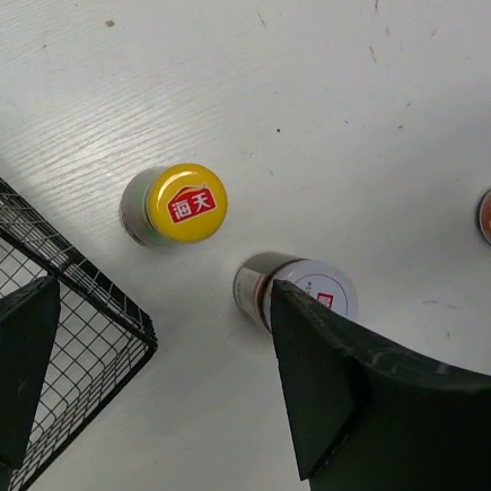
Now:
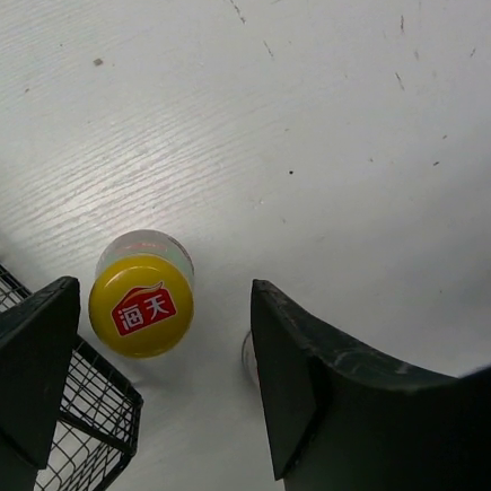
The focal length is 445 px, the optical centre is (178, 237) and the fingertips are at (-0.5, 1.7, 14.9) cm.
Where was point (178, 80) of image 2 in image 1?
[182, 44]
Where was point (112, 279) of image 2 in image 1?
[165, 183]
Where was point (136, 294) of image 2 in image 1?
[186, 191]
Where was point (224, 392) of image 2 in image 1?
[219, 319]
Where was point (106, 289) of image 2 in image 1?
[162, 190]
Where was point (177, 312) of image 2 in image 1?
[216, 206]
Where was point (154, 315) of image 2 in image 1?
[199, 208]
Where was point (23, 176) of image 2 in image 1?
[40, 125]
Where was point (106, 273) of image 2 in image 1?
[160, 178]
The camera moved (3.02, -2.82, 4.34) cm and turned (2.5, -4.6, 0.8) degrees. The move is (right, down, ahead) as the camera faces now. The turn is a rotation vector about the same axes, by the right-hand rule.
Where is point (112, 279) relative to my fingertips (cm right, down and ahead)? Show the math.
Match in image 1: (165, 183)
Lens distortion: small
With the camera's turn undone = (165, 183) rotated by (-2.5, 4.6, -0.8) degrees = (200, 203)
Parallax in x = 200 - 112 = 88 px
Pixels from centre = 200 - 178 = 22 px
Depth = (focal length * move right - pixels from centre * move ahead) / parallax = (445 * 3.02 - 22 * 4.34) / 88 = (1343.9 - 95.48) / 88 = 1248.42 / 88 = 14.2 cm
Right of the camera = (x - centre x) * depth / focal length = (112 - 178) * 14.2 / 445 = -2.1 cm
Down from the camera = (y - centre y) * depth / focal length = (279 - 237) * 14.2 / 445 = 1.3 cm
From the fingertips = (right, down, depth) - fingertips = (-2.1, 1.3, 14.2) - (-0.5, 1.7, 14.9) = (-1.6, -0.4, -0.7) cm
Would closing now pinch that exact spot? yes
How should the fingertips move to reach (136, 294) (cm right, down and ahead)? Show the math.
Match in image 1: (186, 191)
Lens distortion: small
With the camera's turn undone = (186, 191) rotated by (-2.5, 4.6, -0.8) degrees = (221, 210)
Parallax in x = 221 - 136 = 85 px
Pixels from centre = 221 - 178 = 43 px
Depth = (focal length * move right - pixels from centre * move ahead) / parallax = (445 * 3.02 - 43 * 4.34) / 85 = (1343.9 - 186.62) / 85 = 1157.28 / 85 = 13.6 cm
Right of the camera = (x - centre x) * depth / focal length = (136 - 178) * 13.6 / 445 = -1.3 cm
Down from the camera = (y - centre y) * depth / focal length = (294 - 237) * 13.6 / 445 = 1.7 cm
From the fingertips = (right, down, depth) - fingertips = (-1.3, 1.7, 13.6) - (-0.5, 1.7, 14.9) = (-0.8, 0.0, -1.3) cm
Would closing now pinch that exact spot? maybe
